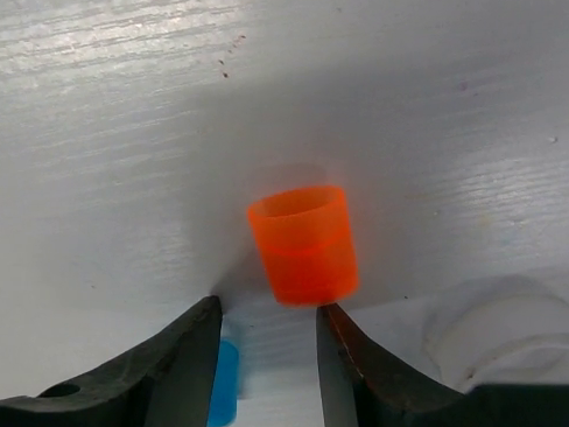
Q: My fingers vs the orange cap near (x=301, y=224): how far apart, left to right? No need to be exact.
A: right 0.01 m
